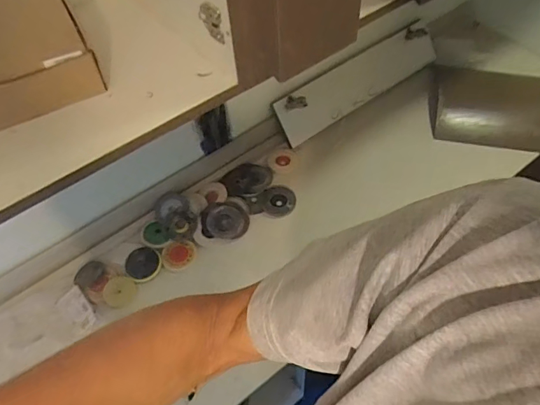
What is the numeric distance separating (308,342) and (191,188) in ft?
3.549

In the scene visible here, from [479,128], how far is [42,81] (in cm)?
139.0

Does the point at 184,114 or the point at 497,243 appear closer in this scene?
the point at 497,243

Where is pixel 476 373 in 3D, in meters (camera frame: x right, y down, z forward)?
(0.091, 0.075, 0.194)

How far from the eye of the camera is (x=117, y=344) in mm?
301

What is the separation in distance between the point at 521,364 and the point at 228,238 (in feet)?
3.522

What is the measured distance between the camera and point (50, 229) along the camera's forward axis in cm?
119.8

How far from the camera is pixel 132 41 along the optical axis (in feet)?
2.315

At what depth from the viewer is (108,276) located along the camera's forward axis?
3.909 feet

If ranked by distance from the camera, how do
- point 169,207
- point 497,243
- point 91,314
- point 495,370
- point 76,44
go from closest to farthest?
1. point 495,370
2. point 497,243
3. point 76,44
4. point 91,314
5. point 169,207

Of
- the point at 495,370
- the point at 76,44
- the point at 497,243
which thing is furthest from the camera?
the point at 76,44

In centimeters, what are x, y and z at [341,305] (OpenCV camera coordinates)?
(4.4, 6.4, 27.5)

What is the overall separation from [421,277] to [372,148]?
4.245 feet

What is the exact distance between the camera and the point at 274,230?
4.165 ft

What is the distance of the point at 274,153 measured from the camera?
55.70 inches

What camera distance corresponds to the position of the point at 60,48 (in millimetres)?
633

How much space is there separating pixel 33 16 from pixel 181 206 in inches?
26.09

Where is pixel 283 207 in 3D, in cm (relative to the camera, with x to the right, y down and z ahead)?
(4.0, 1.4, 130.0)

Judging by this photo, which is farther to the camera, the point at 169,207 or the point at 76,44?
the point at 169,207

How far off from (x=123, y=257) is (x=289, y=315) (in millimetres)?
1010

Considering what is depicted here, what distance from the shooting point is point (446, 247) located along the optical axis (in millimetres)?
236

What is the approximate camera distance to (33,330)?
108.0 centimetres

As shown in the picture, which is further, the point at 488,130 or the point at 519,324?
the point at 488,130
